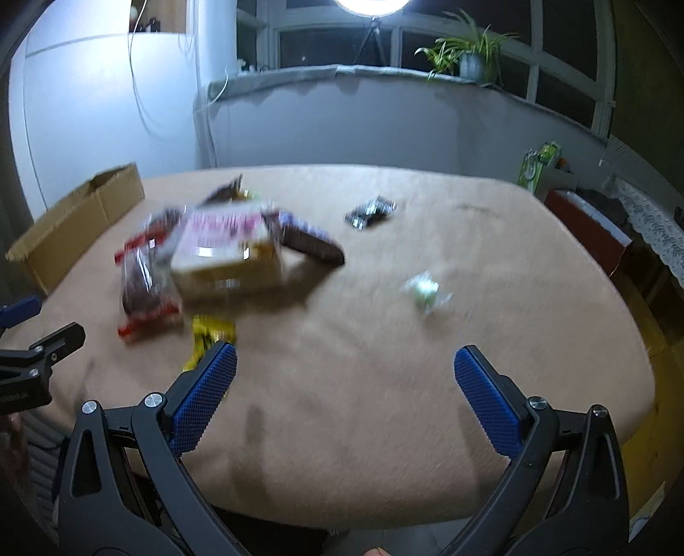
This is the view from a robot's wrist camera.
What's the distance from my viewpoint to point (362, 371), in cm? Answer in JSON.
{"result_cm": 14.0}
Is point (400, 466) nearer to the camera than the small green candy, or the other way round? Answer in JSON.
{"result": "point (400, 466)"}
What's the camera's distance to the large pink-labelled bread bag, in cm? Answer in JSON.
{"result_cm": 17.7}
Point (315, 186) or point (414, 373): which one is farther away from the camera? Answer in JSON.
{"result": "point (315, 186)"}
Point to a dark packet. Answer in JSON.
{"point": [370, 212]}
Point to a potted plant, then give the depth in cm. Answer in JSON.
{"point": [466, 60], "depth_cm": 54.1}
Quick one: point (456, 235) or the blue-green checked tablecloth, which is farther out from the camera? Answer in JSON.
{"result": null}
